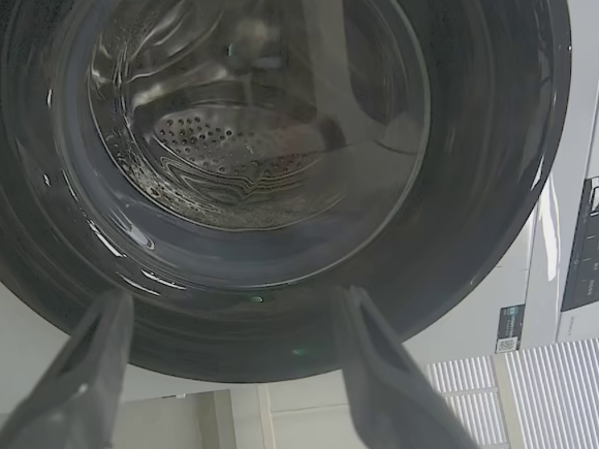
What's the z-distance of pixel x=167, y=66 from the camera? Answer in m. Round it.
around 0.43 metres

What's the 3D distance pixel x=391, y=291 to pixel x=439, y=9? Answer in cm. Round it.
around 24 centimetres

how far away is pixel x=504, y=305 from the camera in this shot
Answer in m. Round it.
around 0.53 metres

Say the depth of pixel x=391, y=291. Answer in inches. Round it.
around 19 inches

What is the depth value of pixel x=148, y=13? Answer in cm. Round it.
around 41 centimetres

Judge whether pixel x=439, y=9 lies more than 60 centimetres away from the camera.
no

